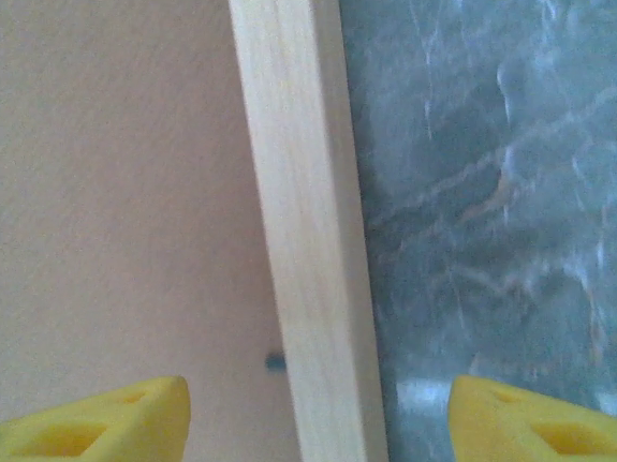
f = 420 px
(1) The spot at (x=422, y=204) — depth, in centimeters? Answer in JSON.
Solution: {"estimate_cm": 11.1}
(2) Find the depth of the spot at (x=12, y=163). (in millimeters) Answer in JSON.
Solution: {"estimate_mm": 158}
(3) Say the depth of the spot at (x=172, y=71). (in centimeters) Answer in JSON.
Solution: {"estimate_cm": 12.7}
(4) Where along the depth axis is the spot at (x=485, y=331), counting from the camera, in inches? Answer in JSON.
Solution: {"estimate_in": 4.5}
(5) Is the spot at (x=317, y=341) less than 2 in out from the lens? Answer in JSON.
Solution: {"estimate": false}
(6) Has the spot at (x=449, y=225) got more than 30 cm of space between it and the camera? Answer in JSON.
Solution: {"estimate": false}
